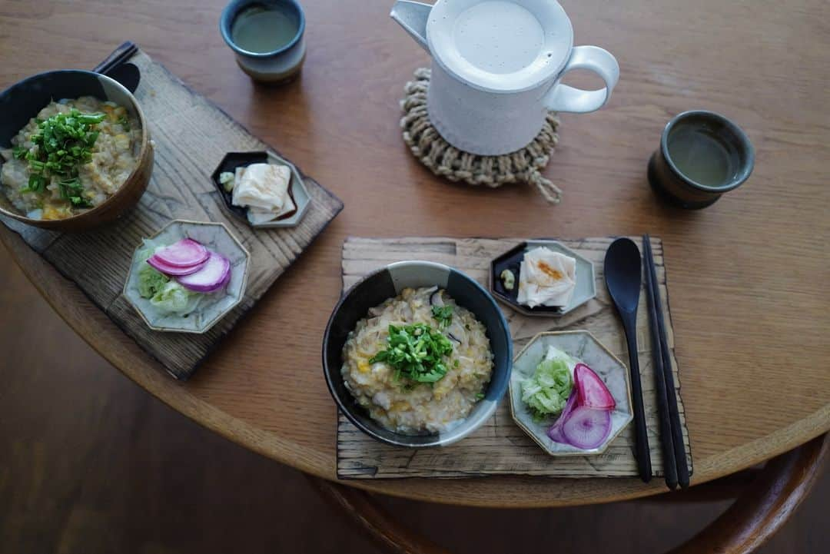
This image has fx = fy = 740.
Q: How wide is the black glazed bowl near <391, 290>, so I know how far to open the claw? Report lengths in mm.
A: approx. 155 mm
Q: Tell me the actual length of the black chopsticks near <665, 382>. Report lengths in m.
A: approx. 0.222 m
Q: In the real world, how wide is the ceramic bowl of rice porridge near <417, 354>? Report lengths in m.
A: approx. 0.155 m
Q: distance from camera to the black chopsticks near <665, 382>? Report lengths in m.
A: approx. 0.658 m
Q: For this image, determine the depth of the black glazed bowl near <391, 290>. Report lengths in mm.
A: approx. 637 mm
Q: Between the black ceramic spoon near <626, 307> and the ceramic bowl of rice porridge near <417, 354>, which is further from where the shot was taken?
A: the black ceramic spoon
